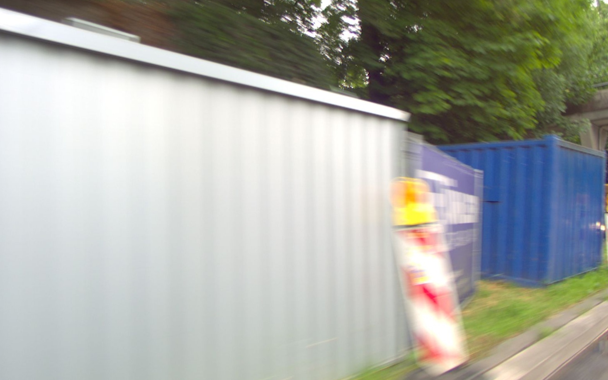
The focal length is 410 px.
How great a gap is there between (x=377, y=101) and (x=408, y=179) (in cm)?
65

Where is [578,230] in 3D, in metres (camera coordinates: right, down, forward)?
(4.81, 0.70, 7.55)

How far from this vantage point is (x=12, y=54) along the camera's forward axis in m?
1.66

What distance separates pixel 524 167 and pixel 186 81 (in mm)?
6399

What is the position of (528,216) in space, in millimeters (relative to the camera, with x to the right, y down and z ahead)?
(3647, 421, 6949)

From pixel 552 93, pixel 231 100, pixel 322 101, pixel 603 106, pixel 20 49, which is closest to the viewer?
pixel 20 49

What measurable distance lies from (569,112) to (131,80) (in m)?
18.3

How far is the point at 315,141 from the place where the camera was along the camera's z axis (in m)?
2.88

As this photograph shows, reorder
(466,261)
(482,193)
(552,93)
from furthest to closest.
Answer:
(552,93), (482,193), (466,261)

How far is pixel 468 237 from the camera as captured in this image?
5.50m

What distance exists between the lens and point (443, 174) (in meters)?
4.36

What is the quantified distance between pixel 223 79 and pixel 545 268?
6.35 m

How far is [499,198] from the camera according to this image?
724 centimetres

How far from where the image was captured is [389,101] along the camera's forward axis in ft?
10.7

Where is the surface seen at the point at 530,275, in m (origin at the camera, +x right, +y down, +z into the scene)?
(3.65, 1.34, 6.89)

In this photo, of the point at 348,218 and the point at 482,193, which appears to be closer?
the point at 348,218

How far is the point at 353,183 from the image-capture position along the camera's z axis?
3101 millimetres

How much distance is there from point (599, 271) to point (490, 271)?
1.96 m

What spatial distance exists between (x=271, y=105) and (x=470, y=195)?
405 cm

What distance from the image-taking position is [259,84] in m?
2.51

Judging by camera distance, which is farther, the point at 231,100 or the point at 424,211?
the point at 424,211

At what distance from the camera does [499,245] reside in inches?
284

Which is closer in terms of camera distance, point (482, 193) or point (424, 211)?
point (424, 211)
